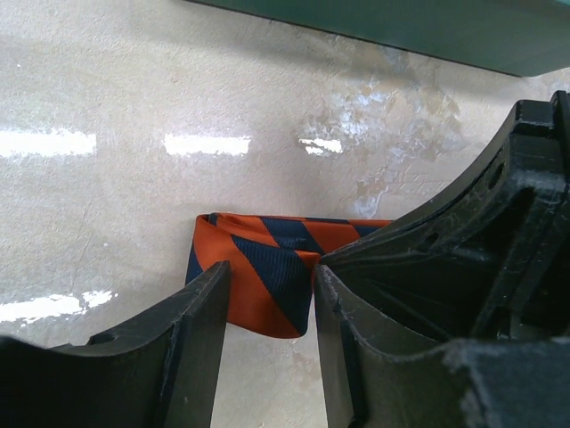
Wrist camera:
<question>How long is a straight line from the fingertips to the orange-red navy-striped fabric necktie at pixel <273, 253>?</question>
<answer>The gap is 0.010 m.</answer>
